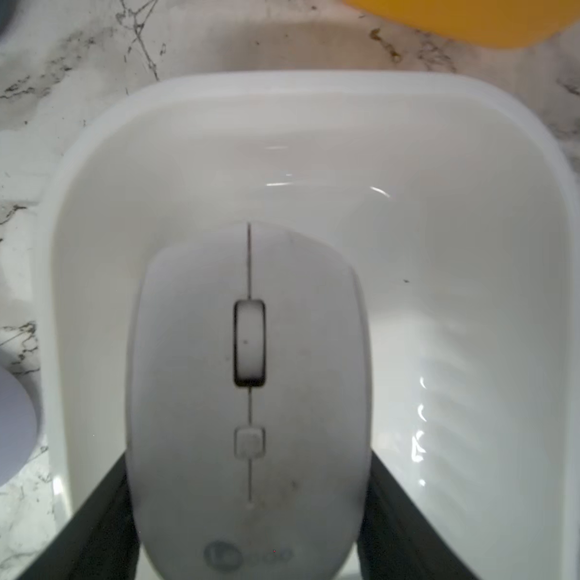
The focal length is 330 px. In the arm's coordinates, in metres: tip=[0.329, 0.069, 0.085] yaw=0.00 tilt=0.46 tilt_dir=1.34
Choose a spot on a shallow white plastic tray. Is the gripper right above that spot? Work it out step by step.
Shallow white plastic tray: pixel (366, 180)
Going straight down, the gripper lands at: (256, 468)
Error right in the picture ≈ 0.060 m
Error up in the picture ≈ 0.098 m
Picture right, in the arm's axes = (cos(yaw), sin(yaw)) = (cos(0.00), sin(0.00)) = (1.000, 0.000)
Picture up, in the arm's axes = (-sin(yaw), cos(yaw)) = (0.000, 1.000)
Move = error right × picture right + error up × picture up = 0.060 × (1.000, 0.000) + 0.098 × (0.000, 1.000) = (0.060, 0.098) m
Goal = tip + move = (0.329, 0.069) + (0.060, 0.098) = (0.389, 0.167) m
Distance to move = √(0.060² + 0.098²) = 0.115 m
Lined up (within 0.02 m)? 0.115 ≥ 0.02, so no
